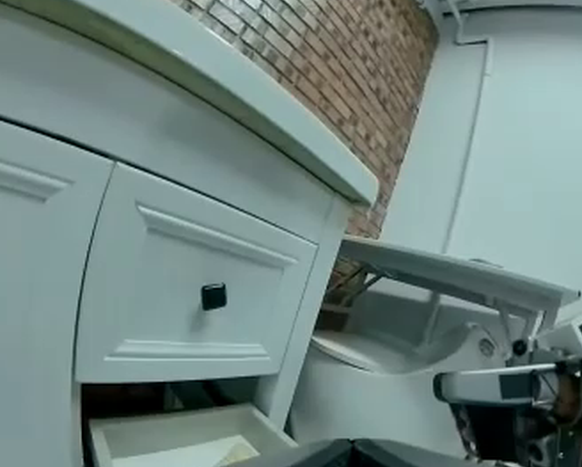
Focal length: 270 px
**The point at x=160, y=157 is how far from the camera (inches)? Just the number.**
10.7

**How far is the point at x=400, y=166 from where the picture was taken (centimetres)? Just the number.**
139.7

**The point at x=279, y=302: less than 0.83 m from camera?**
Yes

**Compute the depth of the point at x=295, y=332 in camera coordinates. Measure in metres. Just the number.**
0.413

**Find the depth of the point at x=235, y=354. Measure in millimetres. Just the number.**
345

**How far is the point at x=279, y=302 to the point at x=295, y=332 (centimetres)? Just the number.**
6.6

